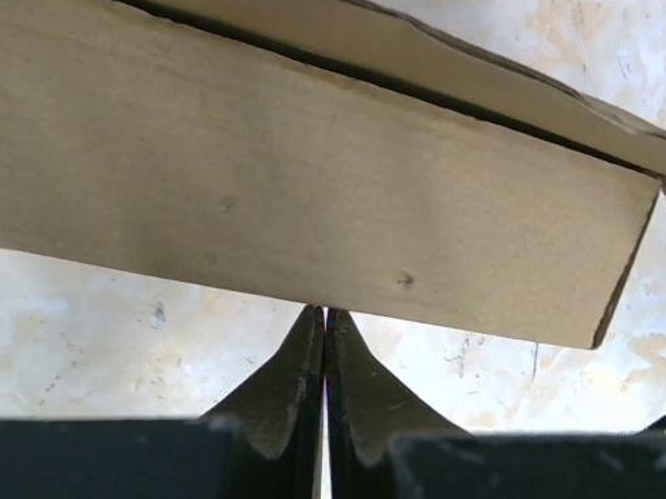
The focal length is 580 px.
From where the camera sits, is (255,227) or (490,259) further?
(490,259)

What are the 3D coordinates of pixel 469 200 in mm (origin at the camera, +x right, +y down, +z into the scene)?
(30, -11, 130)

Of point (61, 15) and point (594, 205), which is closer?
point (61, 15)

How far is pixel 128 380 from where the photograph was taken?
0.204 metres

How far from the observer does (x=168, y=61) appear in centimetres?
10.3

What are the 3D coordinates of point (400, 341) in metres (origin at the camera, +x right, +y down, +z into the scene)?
(0.028, 0.038, 0.241)

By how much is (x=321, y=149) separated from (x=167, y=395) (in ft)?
0.435

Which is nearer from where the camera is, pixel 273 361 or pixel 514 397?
pixel 273 361

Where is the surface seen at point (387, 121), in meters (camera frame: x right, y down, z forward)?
(0.011, -0.026, 0.118)

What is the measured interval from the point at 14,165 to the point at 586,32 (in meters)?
0.238

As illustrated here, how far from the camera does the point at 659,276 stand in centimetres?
28.9

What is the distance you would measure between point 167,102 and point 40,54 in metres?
0.022

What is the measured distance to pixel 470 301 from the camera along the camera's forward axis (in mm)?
138

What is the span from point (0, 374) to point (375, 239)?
0.141 metres

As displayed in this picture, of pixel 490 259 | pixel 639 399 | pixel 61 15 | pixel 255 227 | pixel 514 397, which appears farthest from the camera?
pixel 639 399

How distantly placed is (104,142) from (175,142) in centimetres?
1.2

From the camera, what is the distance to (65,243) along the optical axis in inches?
4.22

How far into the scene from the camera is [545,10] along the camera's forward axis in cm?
24.2

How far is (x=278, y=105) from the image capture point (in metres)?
0.110

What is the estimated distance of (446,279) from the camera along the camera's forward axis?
134 millimetres

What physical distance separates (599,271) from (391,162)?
67 mm

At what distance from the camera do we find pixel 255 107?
109mm

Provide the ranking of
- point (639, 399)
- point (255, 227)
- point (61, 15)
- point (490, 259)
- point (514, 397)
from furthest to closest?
1. point (639, 399)
2. point (514, 397)
3. point (490, 259)
4. point (255, 227)
5. point (61, 15)
